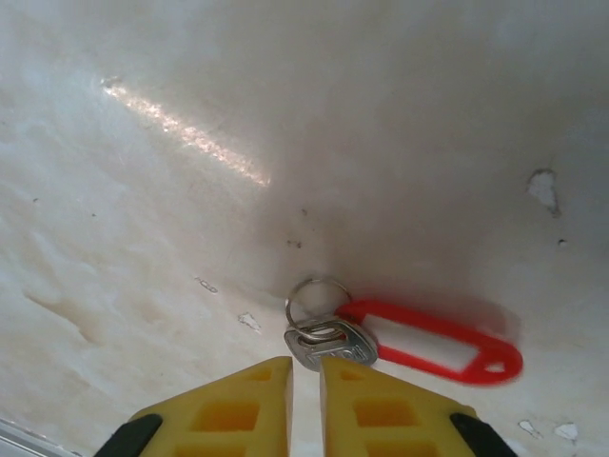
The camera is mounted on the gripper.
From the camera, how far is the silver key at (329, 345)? 0.105 m
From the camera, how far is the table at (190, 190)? 0.090 m
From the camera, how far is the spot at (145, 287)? 0.108 m
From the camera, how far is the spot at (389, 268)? 0.093 m
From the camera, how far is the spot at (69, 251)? 0.106 m
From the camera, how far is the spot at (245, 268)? 0.099 m
